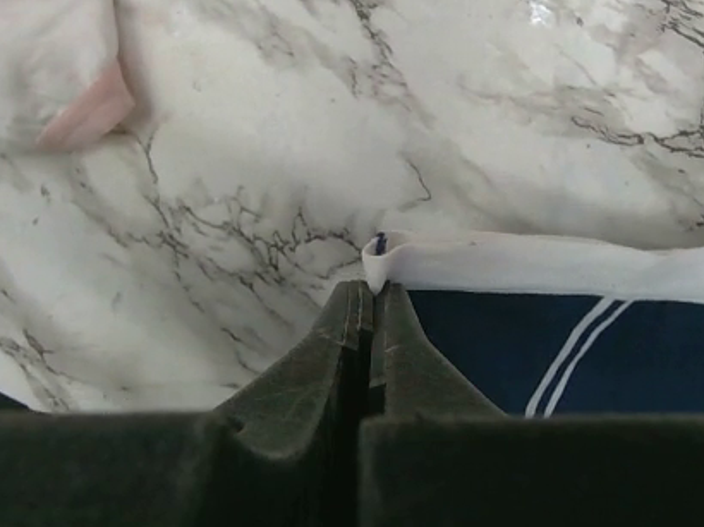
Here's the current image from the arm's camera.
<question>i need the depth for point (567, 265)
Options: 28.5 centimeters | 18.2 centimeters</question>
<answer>18.2 centimeters</answer>
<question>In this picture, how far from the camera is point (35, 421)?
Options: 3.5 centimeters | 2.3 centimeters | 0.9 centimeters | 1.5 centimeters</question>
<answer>3.5 centimeters</answer>
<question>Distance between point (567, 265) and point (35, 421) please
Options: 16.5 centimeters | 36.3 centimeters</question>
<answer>16.5 centimeters</answer>
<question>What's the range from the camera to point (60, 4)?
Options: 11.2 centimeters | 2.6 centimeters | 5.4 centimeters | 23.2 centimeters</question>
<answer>23.2 centimeters</answer>
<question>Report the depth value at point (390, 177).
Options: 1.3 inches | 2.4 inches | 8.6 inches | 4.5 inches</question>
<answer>8.6 inches</answer>
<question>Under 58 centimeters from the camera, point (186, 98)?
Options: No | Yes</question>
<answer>Yes</answer>
